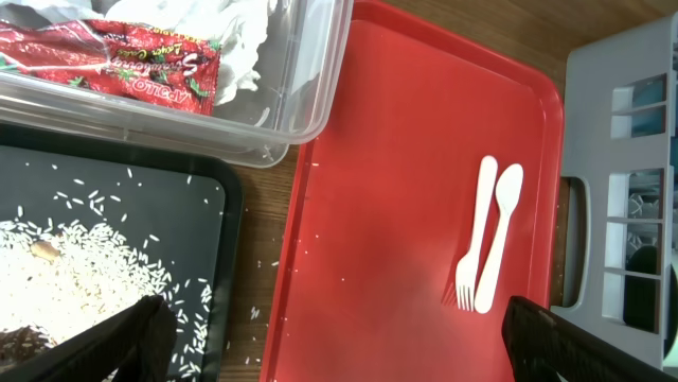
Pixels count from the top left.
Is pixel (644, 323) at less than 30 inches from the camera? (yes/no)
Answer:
Yes
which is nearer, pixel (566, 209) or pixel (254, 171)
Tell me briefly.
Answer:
Looking at pixel (566, 209) and pixel (254, 171), the camera sits closer to pixel (254, 171).
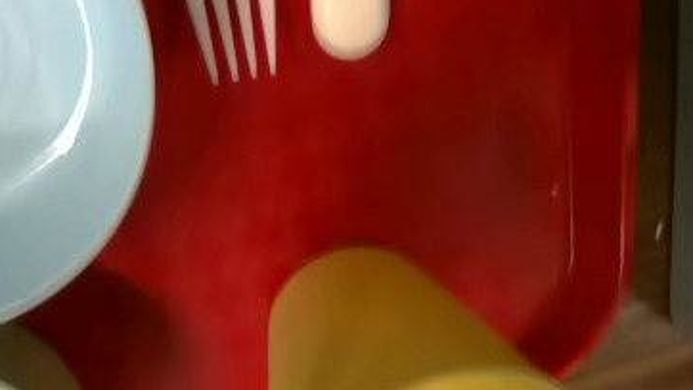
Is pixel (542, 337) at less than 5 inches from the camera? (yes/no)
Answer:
No
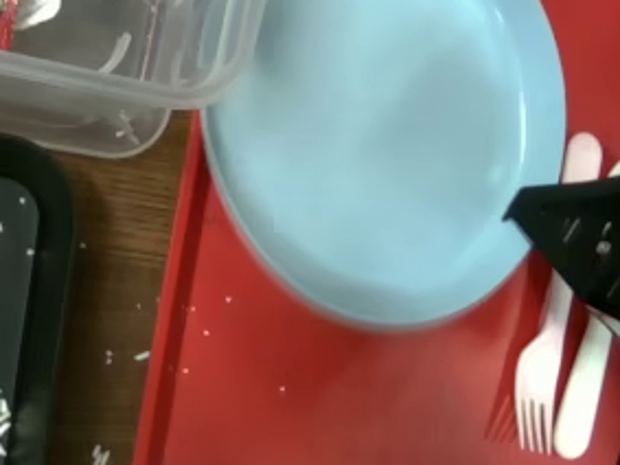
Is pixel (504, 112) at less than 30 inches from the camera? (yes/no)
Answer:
Yes
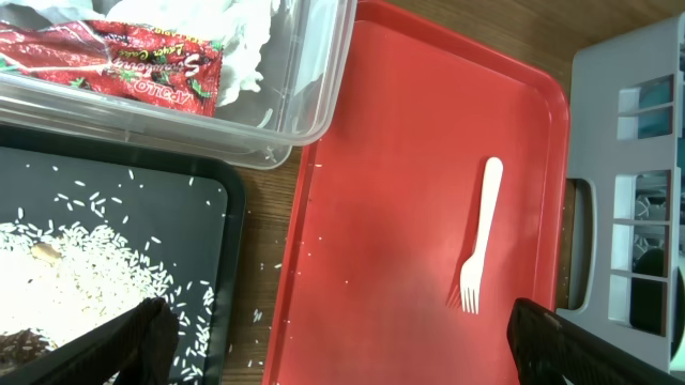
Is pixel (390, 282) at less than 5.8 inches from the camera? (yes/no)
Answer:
No
